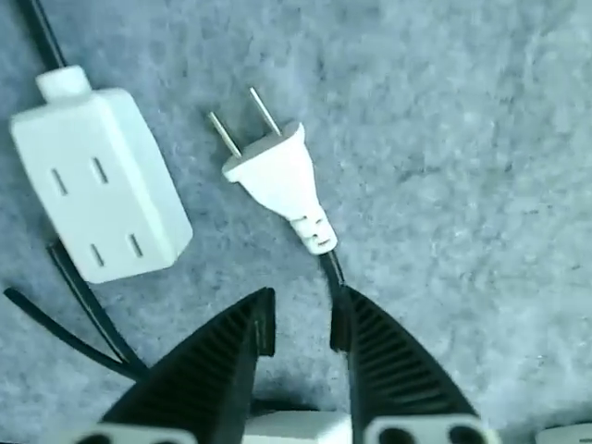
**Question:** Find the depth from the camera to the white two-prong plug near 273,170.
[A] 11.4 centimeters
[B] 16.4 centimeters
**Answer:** A

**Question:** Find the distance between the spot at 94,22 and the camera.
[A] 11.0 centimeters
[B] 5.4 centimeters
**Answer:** A

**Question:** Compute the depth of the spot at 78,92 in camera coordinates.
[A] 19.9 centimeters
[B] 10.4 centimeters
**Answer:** B

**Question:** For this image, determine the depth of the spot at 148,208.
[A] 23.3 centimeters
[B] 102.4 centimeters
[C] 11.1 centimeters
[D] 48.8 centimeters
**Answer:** C

